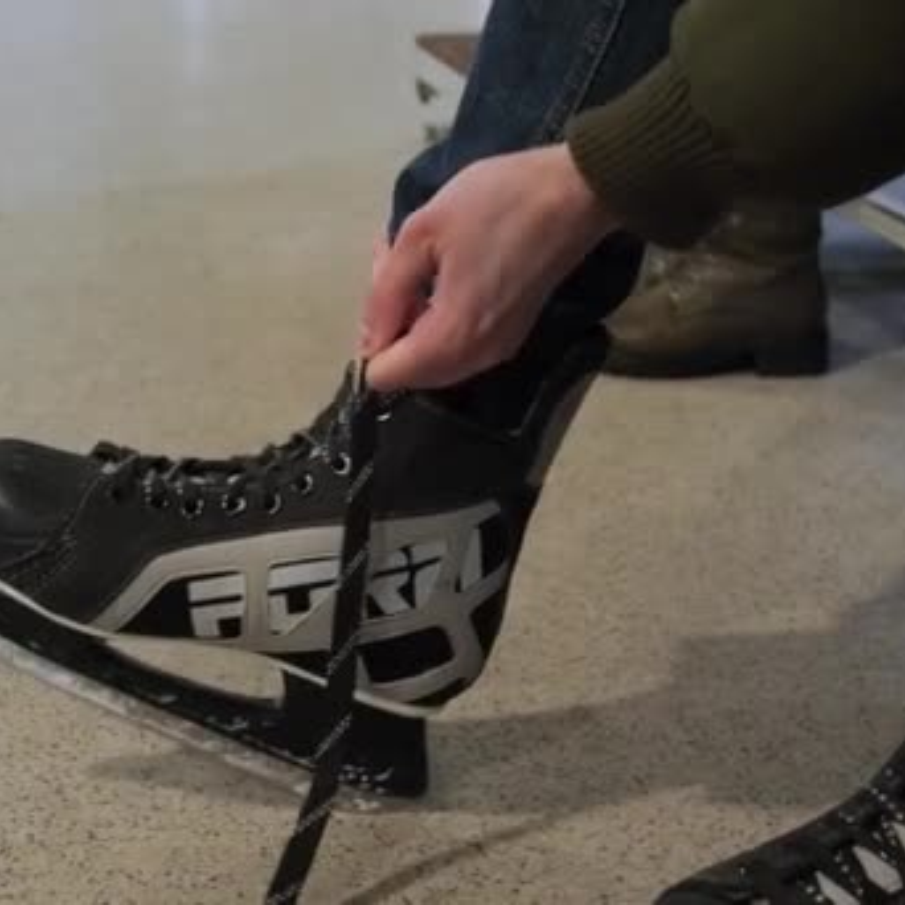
How wide is the brown leather boot at pixel column 729, row 302, for grasping purposes?
A) 149 mm
B) 211 mm
C) 106 mm
D) 75 mm
C
the depth at the skate blade?
A) 1968 mm
B) 6147 mm
C) 1114 mm
D) 3478 mm
C
